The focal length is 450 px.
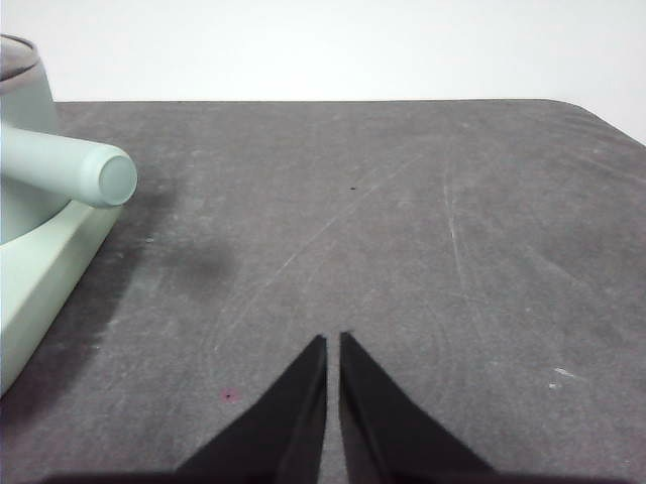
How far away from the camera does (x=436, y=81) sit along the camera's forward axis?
69.5 centimetres

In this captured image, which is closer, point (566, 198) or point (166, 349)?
point (166, 349)

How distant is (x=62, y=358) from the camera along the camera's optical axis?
0.268 metres

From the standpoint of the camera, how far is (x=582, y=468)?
22.0 centimetres

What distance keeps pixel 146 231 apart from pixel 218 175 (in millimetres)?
114

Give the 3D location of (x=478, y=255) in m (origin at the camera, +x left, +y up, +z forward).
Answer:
(-0.118, -0.012, 0.365)

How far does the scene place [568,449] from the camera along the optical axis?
228mm

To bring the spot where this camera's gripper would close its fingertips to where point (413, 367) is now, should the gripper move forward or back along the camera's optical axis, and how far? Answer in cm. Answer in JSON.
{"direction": "forward", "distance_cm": 14.5}

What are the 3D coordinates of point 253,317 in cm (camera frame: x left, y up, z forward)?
(5.1, -5.1, 30.0)

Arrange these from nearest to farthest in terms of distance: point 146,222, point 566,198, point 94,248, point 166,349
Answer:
point 166,349
point 94,248
point 146,222
point 566,198

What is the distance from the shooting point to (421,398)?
250 mm

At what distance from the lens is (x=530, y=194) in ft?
1.494

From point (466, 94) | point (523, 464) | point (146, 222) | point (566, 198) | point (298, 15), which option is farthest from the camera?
point (466, 94)

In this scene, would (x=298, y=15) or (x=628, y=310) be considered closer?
(x=628, y=310)

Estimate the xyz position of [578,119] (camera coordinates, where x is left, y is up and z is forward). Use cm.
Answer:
(-35.3, 17.3, 65.2)

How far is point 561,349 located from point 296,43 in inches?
21.51

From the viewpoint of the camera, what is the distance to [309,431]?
88 mm

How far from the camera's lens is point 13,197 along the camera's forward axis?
26.2 centimetres

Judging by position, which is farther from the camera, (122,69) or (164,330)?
(122,69)

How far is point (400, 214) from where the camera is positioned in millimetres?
417

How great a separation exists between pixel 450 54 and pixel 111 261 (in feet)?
1.826

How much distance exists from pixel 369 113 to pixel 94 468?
554mm

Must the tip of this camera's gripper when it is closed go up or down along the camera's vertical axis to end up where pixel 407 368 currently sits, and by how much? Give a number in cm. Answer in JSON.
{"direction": "down", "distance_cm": 4.6}

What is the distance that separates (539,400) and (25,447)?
26.5 cm

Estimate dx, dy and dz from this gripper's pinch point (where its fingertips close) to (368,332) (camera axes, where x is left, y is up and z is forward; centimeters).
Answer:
(-2.3, -2.9, 16.8)

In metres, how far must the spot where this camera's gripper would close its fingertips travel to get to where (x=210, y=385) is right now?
0.157

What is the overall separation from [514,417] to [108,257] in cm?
30.0
